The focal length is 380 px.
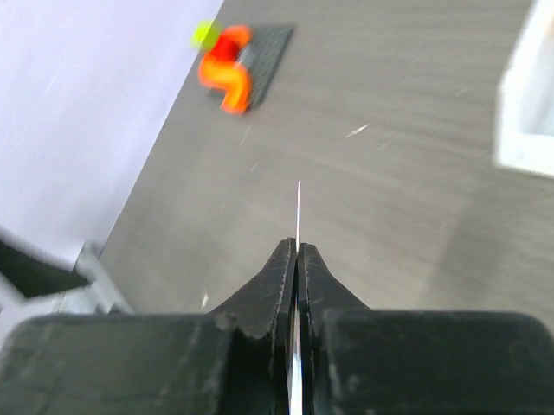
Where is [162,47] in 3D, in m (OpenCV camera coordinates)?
(-0.216, -0.303, 0.725)

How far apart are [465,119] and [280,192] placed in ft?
0.737

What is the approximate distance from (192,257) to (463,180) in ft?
1.229

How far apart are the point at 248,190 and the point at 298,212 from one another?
97 millimetres

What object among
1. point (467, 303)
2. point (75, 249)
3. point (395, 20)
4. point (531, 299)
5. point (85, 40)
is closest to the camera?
point (531, 299)

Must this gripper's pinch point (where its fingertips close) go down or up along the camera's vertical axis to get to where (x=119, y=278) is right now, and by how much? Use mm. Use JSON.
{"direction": "down", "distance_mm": 105}

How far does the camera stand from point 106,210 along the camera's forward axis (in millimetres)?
776

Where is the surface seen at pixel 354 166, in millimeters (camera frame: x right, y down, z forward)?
(85, -45, 405)

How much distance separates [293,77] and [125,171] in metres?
0.426

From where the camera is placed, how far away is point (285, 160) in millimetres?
478

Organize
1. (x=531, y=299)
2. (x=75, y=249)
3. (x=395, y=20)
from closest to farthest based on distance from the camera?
(x=531, y=299) → (x=395, y=20) → (x=75, y=249)

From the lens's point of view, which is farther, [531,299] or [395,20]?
[395,20]

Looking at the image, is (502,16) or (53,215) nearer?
(502,16)

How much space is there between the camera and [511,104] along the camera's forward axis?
25.1 cm

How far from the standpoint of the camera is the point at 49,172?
689 millimetres

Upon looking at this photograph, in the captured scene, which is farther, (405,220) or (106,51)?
(106,51)

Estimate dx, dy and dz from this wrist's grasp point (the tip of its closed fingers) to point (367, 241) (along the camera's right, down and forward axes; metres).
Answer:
(0.083, 0.017, 0.219)

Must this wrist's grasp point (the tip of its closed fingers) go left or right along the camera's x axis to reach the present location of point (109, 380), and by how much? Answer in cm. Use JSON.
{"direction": "left", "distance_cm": 2.2}

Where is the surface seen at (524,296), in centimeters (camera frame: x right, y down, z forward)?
(18.7, 6.7, 26.8)

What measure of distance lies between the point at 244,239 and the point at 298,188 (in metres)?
0.099

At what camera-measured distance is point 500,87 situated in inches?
12.75

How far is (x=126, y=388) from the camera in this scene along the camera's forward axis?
0.103 ft

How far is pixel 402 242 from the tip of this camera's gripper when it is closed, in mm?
224

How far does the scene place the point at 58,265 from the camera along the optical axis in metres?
0.341

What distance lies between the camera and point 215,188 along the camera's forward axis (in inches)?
21.85

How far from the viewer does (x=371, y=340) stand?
32 mm

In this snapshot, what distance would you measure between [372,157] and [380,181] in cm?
3.0
